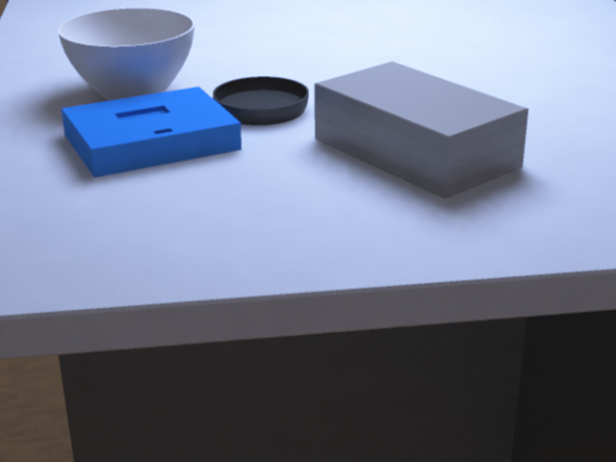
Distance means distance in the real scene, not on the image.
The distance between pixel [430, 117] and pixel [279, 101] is 0.19 m.
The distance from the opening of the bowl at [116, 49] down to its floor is 0.06 m.
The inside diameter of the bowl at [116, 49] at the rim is 0.11 m.
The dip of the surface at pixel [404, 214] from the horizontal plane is 0 degrees.
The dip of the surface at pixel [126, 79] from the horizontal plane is 61 degrees.
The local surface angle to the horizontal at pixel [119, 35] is 68 degrees.
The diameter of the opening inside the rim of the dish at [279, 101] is 0.08 m.
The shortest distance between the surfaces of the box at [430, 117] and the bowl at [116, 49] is 0.14 m.
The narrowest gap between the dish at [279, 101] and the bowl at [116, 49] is 0.04 m.
